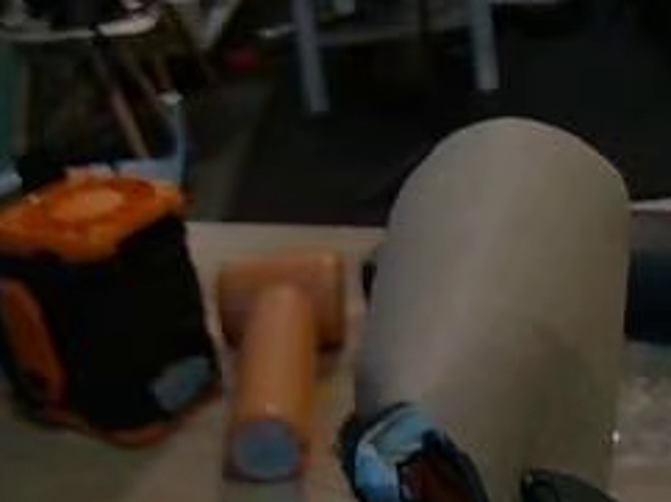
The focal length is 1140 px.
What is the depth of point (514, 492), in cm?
10.5
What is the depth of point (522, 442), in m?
0.111
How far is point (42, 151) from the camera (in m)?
0.466
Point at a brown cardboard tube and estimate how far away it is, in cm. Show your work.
Location: (278, 356)
Endpoints: (239, 379), (310, 385)
Span in pixels = sqrt((310 - 239)^2 + (385 - 379)^2) = 71 px
Real span: about 2.6 cm
Distance from the camera = focal length * real span / span in pixels = 1140 * 2.6 / 71 = 41.7 cm
